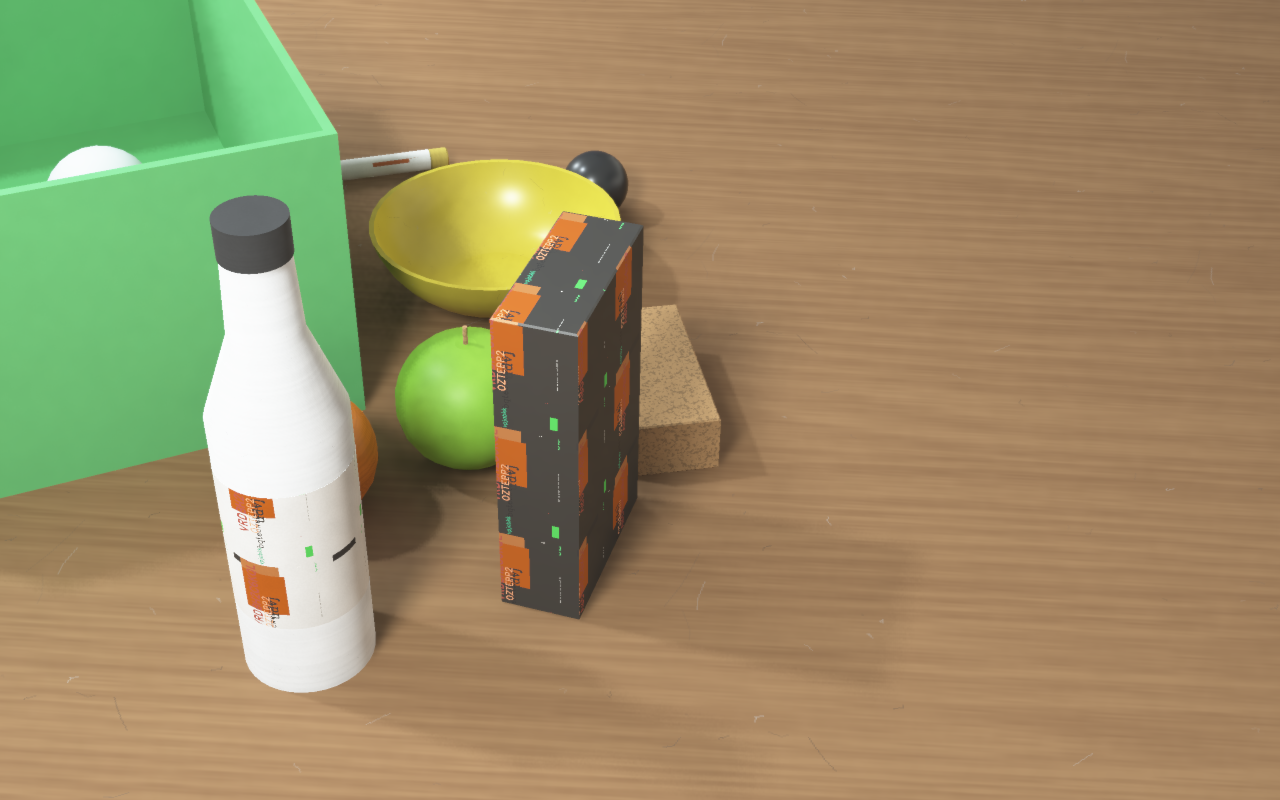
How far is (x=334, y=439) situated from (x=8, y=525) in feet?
0.823

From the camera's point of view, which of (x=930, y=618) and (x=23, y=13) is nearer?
(x=930, y=618)

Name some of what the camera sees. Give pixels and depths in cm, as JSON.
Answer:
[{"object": "box", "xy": [567, 410], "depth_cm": 71.7}, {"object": "bowl", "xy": [476, 227], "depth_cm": 105.0}]

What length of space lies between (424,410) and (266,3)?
0.624 meters

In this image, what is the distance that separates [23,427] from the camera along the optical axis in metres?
0.836

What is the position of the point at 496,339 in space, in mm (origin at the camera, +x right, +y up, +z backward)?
(-61, 26, -706)

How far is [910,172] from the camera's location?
114.0cm

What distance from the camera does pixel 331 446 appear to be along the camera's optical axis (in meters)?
0.683

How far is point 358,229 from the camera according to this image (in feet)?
3.503

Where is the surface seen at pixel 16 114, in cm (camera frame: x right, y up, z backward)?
(-42.2, 19.3, -113.1)

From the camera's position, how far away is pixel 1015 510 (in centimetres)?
86.1

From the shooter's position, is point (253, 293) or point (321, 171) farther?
point (321, 171)

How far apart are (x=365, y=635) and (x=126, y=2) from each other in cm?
56.3

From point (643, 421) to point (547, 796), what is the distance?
223 mm

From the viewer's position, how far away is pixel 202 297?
2.744 ft

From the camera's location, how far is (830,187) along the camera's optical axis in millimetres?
1121

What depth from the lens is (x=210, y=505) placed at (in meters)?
0.853

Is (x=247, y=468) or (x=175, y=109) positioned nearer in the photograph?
(x=247, y=468)
